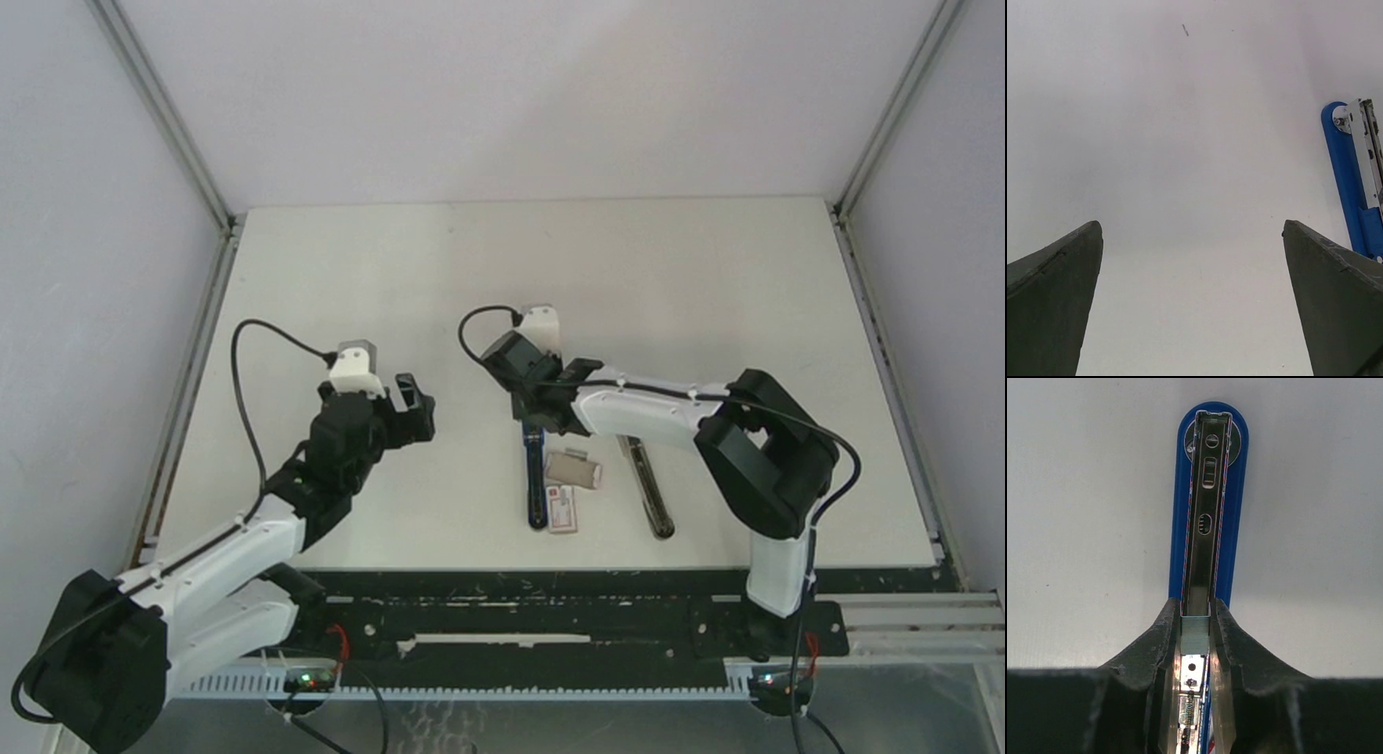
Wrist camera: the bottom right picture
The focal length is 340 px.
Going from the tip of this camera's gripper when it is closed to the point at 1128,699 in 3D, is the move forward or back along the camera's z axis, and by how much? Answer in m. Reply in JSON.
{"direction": "back", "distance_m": 0.107}

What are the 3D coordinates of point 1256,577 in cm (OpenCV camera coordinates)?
(3.4, 0.6, 18.6)

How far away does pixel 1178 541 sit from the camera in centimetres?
18.3

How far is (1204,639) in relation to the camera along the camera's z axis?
0.149 meters

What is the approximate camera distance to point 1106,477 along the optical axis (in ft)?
0.600

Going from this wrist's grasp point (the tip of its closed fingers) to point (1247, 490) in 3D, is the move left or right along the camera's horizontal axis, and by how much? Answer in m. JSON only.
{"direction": "right", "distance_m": 0.028}

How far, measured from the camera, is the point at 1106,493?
18.4 centimetres

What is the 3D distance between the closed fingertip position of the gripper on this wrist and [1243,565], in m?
0.048

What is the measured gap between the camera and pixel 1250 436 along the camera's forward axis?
17.7 cm

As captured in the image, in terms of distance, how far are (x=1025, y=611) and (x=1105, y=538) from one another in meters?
0.063

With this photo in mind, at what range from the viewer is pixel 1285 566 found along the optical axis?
18.5cm

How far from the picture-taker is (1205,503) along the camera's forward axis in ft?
0.489

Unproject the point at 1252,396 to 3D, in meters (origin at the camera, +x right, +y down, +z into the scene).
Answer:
(0.030, -0.089, 0.175)

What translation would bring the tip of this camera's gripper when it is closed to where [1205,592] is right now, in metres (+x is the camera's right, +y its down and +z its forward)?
(0.004, -0.005, 0.006)

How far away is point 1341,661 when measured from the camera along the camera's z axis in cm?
19.0

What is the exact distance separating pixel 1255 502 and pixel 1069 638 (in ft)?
0.428

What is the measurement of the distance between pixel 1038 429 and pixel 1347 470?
0.167m

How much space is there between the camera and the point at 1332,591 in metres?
0.185

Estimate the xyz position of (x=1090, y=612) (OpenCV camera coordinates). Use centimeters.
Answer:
(-6.0, 2.7, 19.3)

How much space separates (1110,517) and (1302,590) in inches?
4.47

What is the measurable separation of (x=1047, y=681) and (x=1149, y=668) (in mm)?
44

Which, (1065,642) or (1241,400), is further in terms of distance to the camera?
(1065,642)
